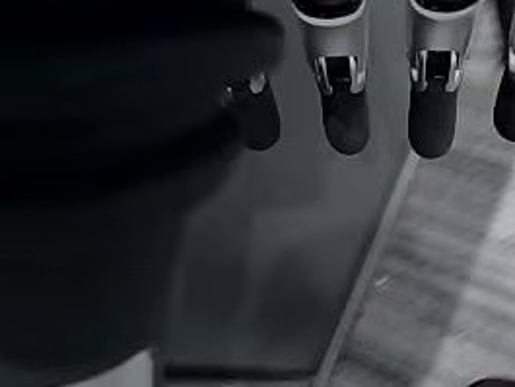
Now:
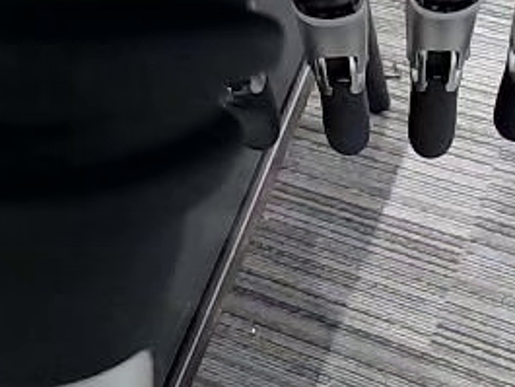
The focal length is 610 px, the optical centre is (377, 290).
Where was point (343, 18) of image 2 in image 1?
on the gripper
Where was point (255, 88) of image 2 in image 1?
on the gripper
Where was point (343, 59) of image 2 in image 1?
on the gripper
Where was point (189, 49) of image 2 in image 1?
on the gripper
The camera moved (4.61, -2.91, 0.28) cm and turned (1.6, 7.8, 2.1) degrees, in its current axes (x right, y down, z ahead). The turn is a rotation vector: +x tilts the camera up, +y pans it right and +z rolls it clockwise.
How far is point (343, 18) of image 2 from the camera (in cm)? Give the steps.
In image 1: it moves with the camera, so can't triangulate
Depth by eye ≈ 14.4 cm
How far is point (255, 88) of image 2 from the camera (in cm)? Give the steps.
In image 1: it moves with the camera, so can't triangulate
Depth by eye ≈ 14.7 cm
